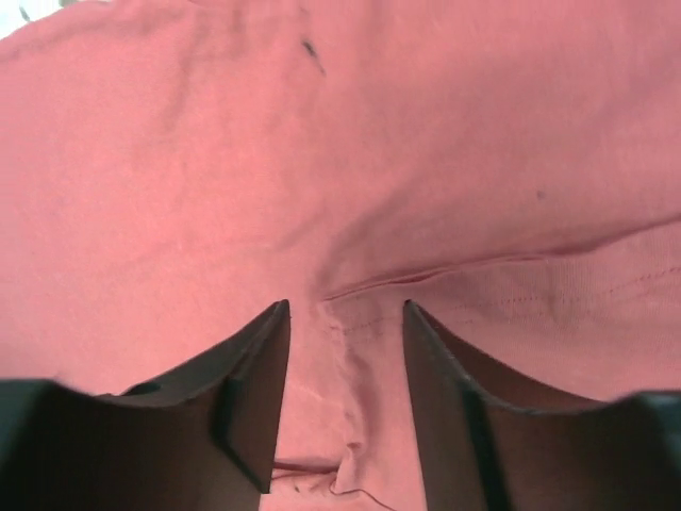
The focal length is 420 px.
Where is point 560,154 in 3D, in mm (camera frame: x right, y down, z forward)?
(69, -35, 135)

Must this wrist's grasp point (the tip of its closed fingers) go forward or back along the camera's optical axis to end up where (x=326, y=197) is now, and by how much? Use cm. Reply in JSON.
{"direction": "forward", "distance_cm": 2.1}

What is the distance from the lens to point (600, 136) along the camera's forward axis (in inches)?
5.08

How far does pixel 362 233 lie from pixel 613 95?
95 millimetres

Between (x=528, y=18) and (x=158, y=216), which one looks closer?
(x=528, y=18)

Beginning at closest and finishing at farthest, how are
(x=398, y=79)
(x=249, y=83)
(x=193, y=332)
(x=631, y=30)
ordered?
1. (x=631, y=30)
2. (x=398, y=79)
3. (x=249, y=83)
4. (x=193, y=332)

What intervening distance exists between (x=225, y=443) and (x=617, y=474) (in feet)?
0.19

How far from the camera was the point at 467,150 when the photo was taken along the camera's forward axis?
0.14m

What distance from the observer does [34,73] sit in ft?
0.68

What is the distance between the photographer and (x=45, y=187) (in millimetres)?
231

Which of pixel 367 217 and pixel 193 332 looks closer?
pixel 367 217

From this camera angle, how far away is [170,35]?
0.563ft

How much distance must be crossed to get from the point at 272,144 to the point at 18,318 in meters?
0.24

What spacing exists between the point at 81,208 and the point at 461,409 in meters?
0.23

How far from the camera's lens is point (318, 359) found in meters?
0.20

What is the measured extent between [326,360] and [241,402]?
11.8 centimetres

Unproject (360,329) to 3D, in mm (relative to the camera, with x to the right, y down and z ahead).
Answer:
(5, 30, 184)

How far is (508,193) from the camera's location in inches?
5.68

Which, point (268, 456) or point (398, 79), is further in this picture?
point (398, 79)

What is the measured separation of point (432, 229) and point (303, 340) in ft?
0.27

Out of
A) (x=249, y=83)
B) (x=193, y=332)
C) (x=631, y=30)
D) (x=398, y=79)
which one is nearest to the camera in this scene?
(x=631, y=30)

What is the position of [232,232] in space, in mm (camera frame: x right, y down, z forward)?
(-54, -14, 193)

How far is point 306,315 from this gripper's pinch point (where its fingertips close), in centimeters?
4.8

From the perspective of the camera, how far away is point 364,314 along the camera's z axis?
7.12 inches

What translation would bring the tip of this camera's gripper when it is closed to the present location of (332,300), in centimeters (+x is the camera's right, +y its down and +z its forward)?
(-0.6, -0.1, 3.6)

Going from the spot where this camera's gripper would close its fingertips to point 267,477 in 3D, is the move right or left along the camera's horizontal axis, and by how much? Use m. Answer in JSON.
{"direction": "left", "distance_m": 0.020}

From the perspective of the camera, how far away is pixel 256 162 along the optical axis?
0.579 ft
